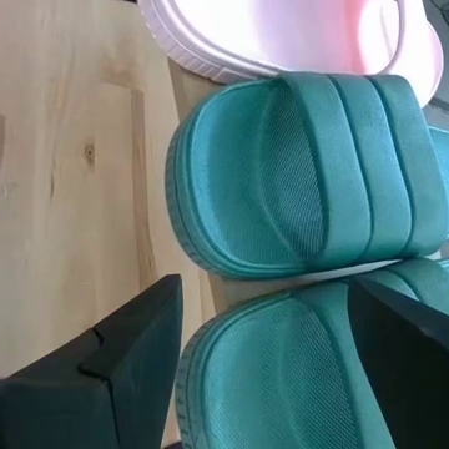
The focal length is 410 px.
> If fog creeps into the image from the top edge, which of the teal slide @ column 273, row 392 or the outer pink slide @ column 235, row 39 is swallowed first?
the outer pink slide
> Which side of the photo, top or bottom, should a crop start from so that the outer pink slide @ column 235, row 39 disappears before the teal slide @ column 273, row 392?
top
